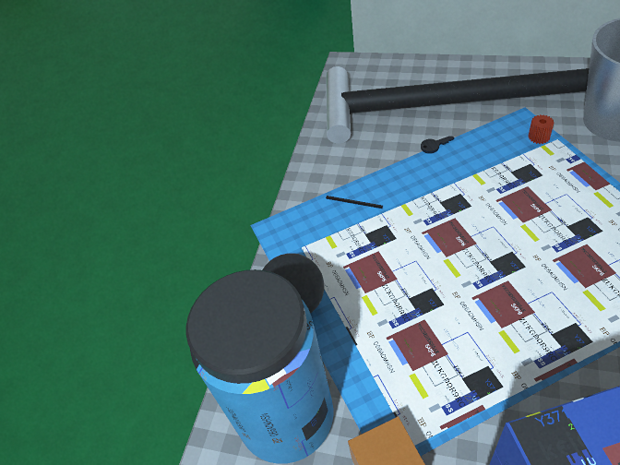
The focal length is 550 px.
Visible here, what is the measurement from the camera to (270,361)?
0.29m

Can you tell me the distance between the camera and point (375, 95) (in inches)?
24.80

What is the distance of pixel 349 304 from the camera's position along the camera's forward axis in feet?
1.59

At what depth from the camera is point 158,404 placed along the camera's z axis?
1.36m

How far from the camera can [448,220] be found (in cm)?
53.0

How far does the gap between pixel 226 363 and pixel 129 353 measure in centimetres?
127.2

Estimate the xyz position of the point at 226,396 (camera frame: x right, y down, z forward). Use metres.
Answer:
(-0.048, 0.093, 0.315)

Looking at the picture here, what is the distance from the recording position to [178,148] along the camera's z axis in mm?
1983

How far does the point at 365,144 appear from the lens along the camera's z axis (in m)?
0.61

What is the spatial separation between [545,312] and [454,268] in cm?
8.4

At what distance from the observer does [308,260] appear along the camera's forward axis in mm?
463

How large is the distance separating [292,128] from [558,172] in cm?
148.5

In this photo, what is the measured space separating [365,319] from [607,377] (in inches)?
7.47

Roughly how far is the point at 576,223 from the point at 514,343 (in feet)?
0.47

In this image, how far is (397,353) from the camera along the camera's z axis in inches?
17.70

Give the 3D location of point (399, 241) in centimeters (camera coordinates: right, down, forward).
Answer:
(8.5, 0.8, 52.2)

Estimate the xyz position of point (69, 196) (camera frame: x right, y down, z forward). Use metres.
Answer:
(-0.823, -0.125, 1.894)
